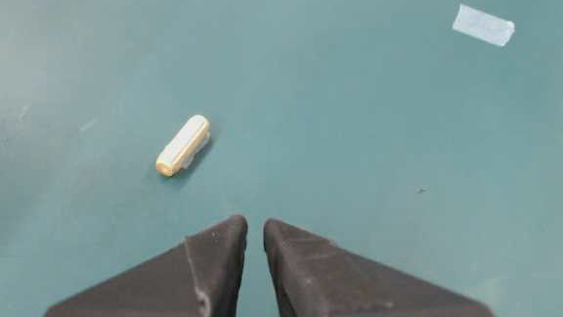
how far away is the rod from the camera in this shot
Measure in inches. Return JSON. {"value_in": 8.0}
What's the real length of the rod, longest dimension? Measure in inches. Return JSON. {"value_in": 1.0}
